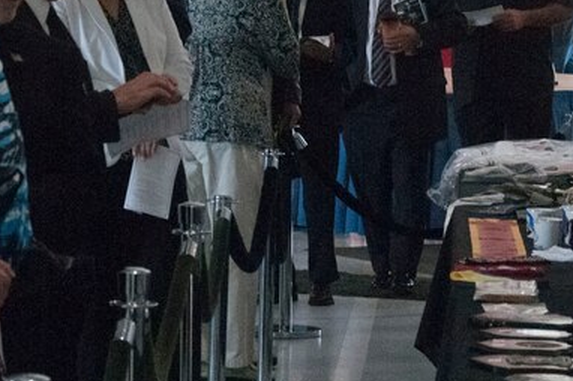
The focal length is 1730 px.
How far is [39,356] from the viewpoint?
2951 mm

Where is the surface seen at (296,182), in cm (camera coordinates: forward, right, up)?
(805, 5, 4)

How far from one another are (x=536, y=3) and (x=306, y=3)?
109cm

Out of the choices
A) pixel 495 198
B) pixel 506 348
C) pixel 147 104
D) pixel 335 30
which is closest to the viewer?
pixel 506 348

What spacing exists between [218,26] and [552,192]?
108cm

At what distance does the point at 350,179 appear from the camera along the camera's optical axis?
24.9ft

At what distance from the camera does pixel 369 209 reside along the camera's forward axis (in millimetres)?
6231

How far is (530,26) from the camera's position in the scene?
22.9 feet

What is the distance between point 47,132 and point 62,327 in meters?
0.37

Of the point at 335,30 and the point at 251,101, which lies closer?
the point at 251,101

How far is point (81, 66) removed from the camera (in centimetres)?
329

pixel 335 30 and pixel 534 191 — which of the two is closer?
pixel 534 191

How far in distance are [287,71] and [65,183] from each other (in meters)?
1.89

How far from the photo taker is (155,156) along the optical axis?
13.4 ft

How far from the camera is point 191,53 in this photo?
16.7ft

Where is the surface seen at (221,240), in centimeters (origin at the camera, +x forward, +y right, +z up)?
(394, -15, -11)

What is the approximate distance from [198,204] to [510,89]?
11.9 ft

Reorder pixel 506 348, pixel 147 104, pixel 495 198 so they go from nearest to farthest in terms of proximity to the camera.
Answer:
pixel 506 348
pixel 147 104
pixel 495 198

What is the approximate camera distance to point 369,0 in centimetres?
694

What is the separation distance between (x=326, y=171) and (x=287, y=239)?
0.30 m

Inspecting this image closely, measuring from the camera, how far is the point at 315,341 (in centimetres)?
619

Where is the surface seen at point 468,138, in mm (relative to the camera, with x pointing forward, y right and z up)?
(7158, 756, 215)
